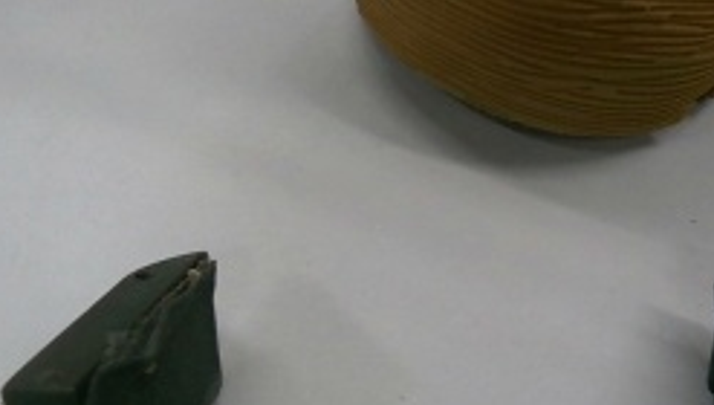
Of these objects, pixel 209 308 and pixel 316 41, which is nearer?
pixel 209 308

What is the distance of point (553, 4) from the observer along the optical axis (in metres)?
0.096

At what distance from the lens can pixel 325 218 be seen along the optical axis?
119 millimetres

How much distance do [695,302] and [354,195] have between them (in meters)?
0.064

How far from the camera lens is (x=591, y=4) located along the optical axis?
9.5cm

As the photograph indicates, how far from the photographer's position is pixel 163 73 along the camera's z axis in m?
0.141

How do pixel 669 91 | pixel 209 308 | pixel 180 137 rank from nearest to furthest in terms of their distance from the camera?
pixel 209 308
pixel 669 91
pixel 180 137

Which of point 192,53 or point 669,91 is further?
point 192,53

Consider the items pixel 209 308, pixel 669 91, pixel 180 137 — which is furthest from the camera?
pixel 180 137

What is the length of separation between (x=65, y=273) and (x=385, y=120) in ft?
0.219

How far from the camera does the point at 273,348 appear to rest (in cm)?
10.5

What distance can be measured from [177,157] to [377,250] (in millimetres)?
45

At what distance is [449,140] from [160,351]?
0.244 ft

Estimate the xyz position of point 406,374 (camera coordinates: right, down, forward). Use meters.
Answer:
(0.008, 0.028, 0.101)

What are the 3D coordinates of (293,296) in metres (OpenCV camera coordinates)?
(-0.011, 0.017, 0.110)

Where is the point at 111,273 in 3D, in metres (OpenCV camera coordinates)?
(-0.044, 0.013, 0.116)

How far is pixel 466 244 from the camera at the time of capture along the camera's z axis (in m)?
0.113

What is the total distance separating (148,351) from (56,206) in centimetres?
6.7

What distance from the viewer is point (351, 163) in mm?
125

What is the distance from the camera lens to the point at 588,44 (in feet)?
0.325

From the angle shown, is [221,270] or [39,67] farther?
[39,67]

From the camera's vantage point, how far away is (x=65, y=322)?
11.1 centimetres

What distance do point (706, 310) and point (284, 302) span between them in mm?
73
